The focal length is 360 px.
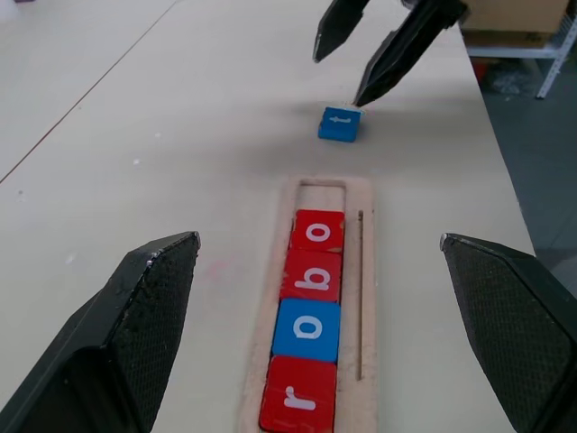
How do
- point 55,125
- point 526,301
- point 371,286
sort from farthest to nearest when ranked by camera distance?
point 55,125 → point 371,286 → point 526,301

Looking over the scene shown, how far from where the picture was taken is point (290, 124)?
0.297 m

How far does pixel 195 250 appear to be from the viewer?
0.100 meters

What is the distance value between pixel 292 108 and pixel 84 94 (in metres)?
0.209

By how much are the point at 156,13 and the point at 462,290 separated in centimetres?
53.5

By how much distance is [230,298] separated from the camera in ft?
0.640

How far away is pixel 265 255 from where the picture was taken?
0.701 ft

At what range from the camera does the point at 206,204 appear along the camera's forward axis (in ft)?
0.796

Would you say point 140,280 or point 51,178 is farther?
point 51,178

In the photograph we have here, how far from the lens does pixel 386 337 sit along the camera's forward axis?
0.581 feet

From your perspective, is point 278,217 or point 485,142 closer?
point 278,217

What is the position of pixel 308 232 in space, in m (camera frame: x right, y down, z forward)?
(0.013, 0.008, 0.214)

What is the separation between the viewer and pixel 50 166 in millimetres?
275

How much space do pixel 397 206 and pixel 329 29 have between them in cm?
14.1

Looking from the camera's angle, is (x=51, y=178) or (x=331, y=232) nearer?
(x=331, y=232)

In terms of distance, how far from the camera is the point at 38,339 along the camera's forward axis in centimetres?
18.1

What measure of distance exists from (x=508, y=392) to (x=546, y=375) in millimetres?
13

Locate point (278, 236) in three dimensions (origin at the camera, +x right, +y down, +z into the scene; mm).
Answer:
(-5, 11, 219)

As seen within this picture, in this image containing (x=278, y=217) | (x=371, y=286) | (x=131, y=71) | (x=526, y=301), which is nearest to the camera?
(x=526, y=301)

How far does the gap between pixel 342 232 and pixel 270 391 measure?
0.097 m

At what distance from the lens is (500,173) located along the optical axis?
0.251 metres

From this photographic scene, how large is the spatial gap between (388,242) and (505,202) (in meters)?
0.089

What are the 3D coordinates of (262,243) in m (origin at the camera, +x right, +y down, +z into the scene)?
(-0.015, 0.014, 0.220)
